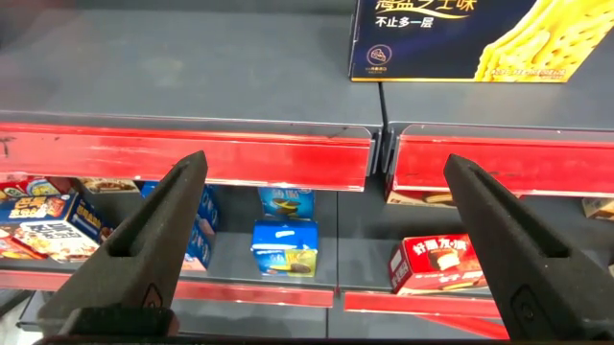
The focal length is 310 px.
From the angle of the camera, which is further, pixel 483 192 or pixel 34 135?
pixel 34 135

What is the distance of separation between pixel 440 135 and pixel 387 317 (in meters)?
0.535

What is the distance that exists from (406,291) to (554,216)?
0.346 metres

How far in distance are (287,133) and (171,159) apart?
0.282ft

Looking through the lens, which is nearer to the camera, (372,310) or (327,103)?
(327,103)

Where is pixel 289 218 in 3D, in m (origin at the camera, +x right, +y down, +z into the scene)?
(-0.032, 0.088, 0.599)

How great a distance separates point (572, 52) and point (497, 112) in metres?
0.062

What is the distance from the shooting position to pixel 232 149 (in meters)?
0.214

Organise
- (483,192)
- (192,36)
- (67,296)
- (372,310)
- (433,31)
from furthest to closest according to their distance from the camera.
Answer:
(372,310) > (192,36) > (433,31) > (483,192) > (67,296)

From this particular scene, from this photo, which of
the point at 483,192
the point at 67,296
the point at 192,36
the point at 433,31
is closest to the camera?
the point at 67,296

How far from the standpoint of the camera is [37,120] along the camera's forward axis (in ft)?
0.713

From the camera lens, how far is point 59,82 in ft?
0.775

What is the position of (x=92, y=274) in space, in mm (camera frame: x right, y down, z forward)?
(-49, 23, 71)

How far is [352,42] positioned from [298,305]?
493mm

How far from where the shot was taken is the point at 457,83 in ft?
0.753

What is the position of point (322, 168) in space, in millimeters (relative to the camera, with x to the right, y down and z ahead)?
(12, -3, 218)

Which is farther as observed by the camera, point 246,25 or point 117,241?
point 246,25

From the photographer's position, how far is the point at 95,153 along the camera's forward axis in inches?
8.79

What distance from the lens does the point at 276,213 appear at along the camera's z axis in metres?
0.591

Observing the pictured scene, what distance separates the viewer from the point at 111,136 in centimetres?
21.3

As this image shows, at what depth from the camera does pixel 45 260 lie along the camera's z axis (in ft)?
1.865

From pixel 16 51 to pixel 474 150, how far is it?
0.367 metres

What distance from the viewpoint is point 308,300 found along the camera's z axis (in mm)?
564
